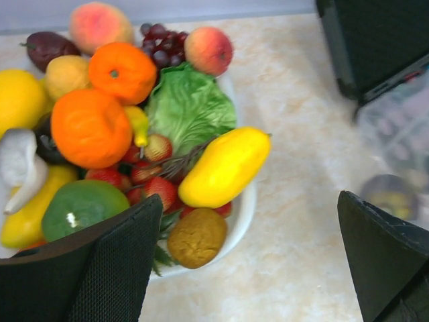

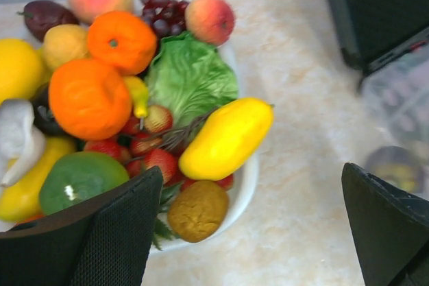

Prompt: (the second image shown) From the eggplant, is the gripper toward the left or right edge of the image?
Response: right

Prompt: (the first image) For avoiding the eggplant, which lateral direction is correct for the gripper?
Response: right

